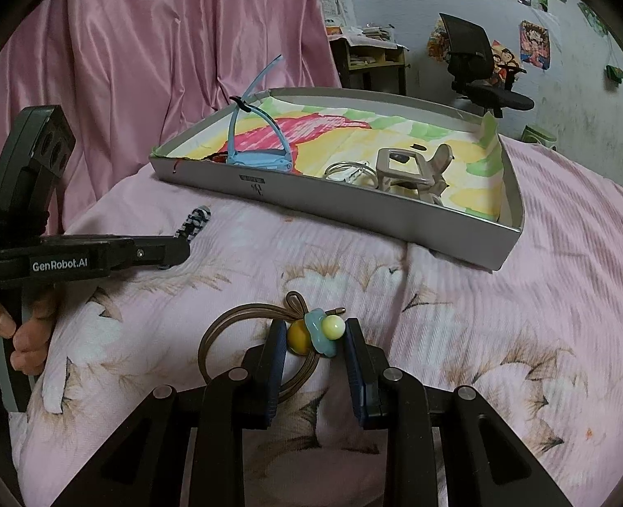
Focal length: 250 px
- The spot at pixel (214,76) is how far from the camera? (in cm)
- 69 centimeters
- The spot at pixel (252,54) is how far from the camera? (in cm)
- 70 centimeters
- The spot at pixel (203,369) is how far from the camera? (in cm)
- 10 centimeters
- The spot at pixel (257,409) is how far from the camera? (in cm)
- 6 centimeters
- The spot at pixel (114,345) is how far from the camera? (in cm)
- 10 centimeters
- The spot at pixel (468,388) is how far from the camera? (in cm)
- 6 centimeters
